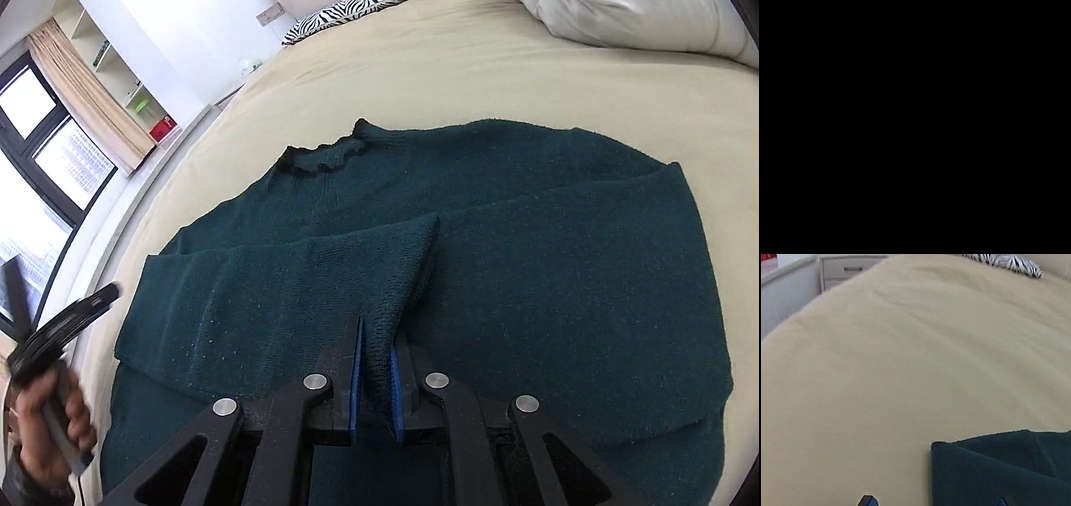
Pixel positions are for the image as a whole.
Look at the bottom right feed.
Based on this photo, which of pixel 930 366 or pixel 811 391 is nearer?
pixel 811 391

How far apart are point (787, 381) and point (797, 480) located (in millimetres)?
117

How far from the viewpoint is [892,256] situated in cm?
82.2

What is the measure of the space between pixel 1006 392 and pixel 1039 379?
0.206ft

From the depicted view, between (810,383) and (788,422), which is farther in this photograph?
(810,383)

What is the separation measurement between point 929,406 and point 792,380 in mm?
142

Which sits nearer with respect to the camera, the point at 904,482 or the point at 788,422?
the point at 904,482

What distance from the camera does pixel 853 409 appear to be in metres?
0.192

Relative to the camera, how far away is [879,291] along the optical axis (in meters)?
0.442

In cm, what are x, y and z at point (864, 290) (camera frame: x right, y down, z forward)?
(-10.3, -18.2, 44.2)

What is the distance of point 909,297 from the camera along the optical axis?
41.9 centimetres

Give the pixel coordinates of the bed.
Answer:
(897,364)

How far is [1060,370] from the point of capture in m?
0.284

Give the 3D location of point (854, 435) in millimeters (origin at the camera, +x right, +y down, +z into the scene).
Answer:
(-48, 40, 172)

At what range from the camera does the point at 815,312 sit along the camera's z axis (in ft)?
1.167

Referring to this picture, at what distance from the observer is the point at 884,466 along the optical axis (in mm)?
153

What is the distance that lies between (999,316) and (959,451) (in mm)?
319

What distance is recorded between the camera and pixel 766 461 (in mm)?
146
